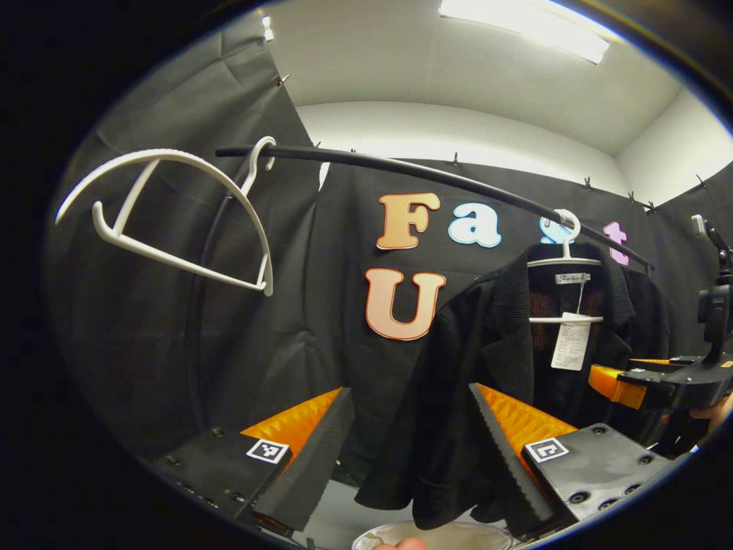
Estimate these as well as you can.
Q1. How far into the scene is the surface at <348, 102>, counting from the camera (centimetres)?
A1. About 169.6 centimetres from the camera.

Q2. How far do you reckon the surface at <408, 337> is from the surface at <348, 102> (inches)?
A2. I'd say 87.4 inches.

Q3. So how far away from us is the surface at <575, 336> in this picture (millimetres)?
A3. That's 231 millimetres.

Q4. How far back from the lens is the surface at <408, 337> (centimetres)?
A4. The depth is 94.3 centimetres.

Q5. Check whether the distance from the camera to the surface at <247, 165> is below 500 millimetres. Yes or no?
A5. yes

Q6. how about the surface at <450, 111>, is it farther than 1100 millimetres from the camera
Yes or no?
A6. yes

